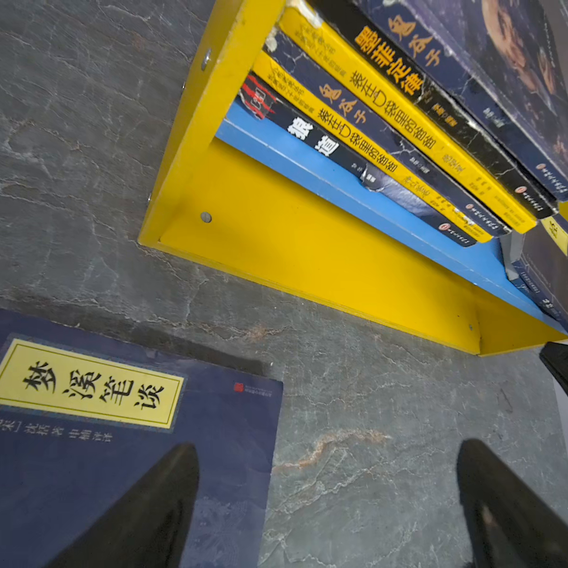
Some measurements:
Q: Would pushing the book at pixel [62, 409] toward the gripper mean moving it leftward in the camera's view?
(A) yes
(B) no
A: B
Q: Suppose the lens faces south horizontally: is the book more to the west or east of the image centre?
(A) east
(B) west
A: A
